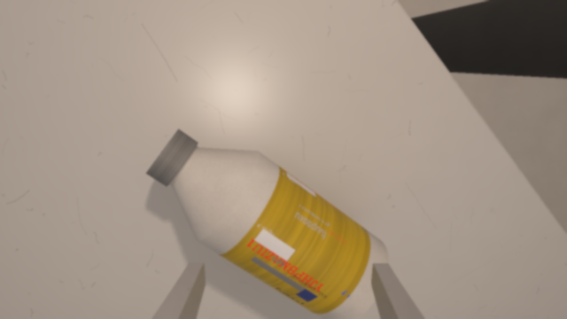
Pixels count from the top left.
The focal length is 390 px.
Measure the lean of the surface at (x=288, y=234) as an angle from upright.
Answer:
73 deg
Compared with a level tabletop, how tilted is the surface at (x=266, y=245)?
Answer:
5 deg
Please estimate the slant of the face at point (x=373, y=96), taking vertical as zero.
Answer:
90 deg
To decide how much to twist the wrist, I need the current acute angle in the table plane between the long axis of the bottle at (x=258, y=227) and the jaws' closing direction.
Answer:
38 deg
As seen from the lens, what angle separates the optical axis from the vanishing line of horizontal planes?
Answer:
73 deg
